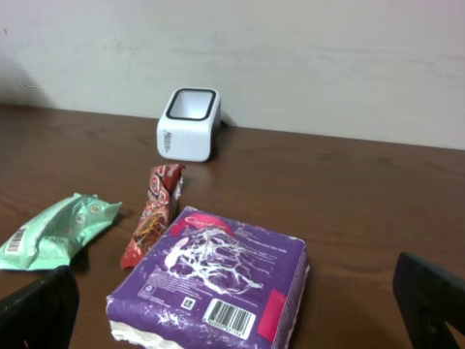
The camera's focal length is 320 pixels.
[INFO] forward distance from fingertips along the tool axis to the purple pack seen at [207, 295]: 3.6 inches
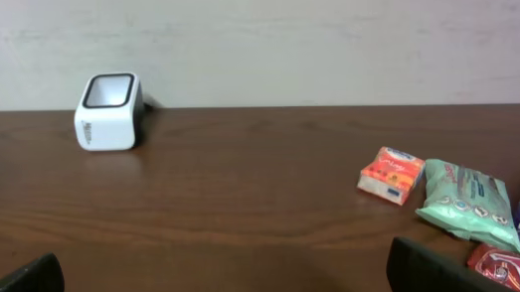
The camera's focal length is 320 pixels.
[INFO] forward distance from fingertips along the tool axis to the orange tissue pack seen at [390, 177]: 10.0 inches
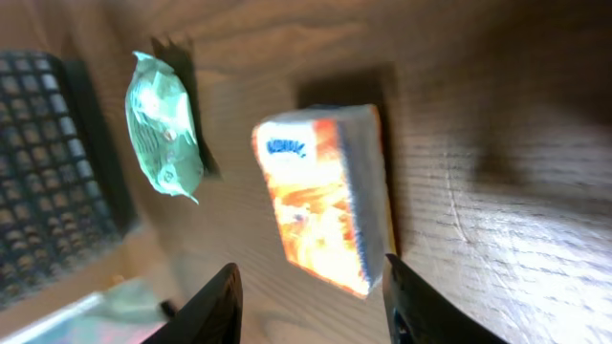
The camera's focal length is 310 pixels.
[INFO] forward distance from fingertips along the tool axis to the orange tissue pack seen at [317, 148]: 1.3 inches
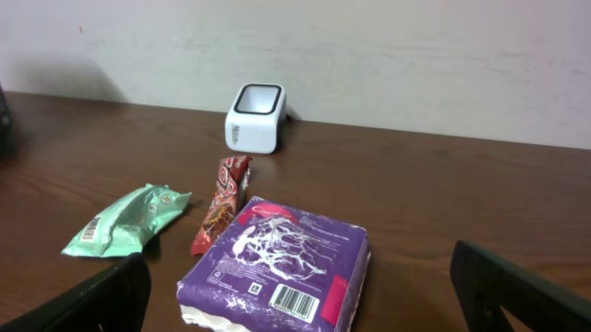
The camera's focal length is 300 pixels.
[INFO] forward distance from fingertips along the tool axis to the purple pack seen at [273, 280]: 3.6 inches
